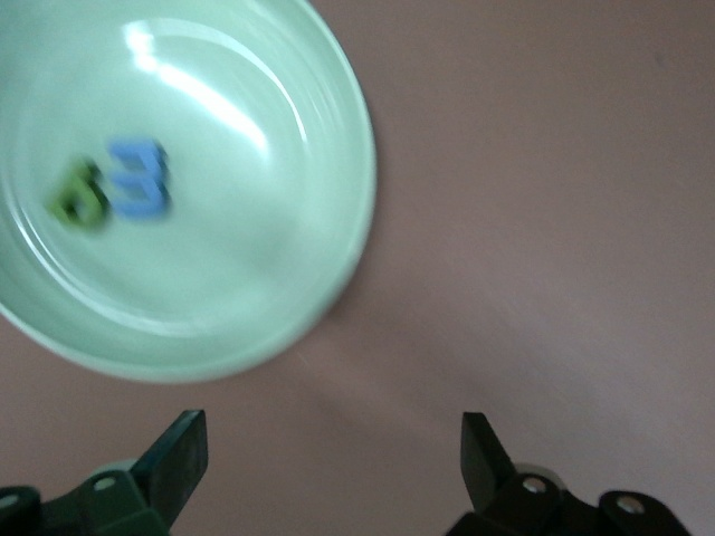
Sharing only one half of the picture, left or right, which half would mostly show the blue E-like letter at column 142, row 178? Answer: Left.
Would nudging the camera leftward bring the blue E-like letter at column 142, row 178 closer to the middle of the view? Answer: Yes.
